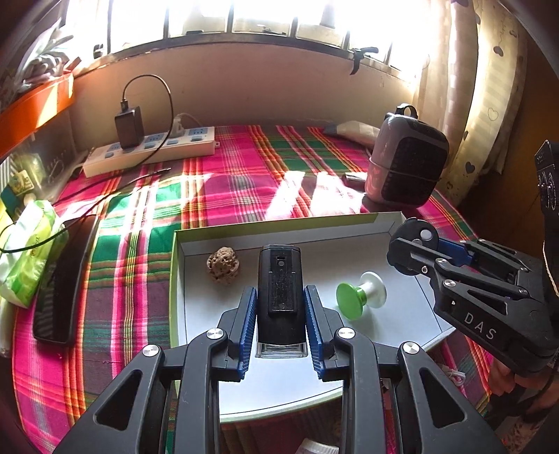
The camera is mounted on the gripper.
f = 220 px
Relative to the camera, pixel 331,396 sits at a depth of 0.098 metres.
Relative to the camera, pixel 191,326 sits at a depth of 0.148 metres.
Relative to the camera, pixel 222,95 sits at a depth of 0.386 metres.
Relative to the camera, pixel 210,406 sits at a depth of 0.044 metres.
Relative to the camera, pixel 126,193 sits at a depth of 0.240 metres.
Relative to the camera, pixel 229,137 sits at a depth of 0.378 metres.
